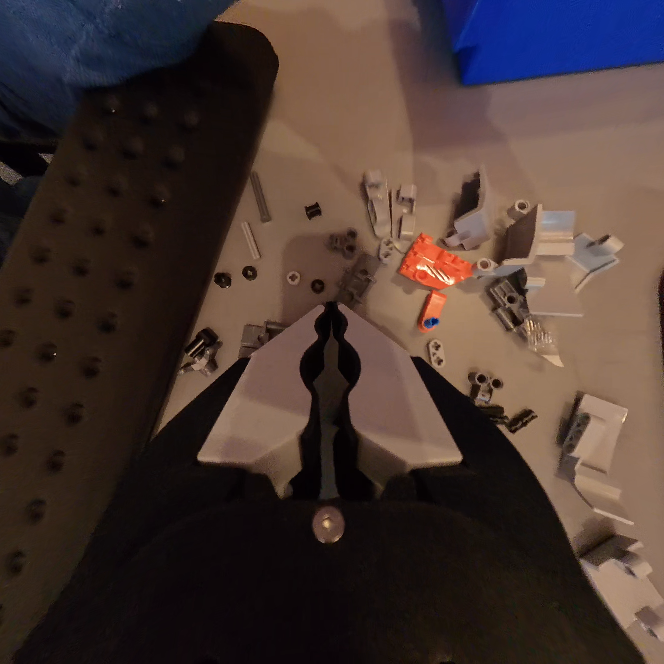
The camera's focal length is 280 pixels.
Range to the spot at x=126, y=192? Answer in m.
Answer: Approx. 0.143m
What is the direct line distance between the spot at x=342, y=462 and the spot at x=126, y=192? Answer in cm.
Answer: Approx. 17.9cm
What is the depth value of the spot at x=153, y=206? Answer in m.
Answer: Approx. 0.142m
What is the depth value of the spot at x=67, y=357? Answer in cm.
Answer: Approx. 13.2cm
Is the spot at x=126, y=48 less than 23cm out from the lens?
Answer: Yes
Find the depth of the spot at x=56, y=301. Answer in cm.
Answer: Approx. 13.5cm
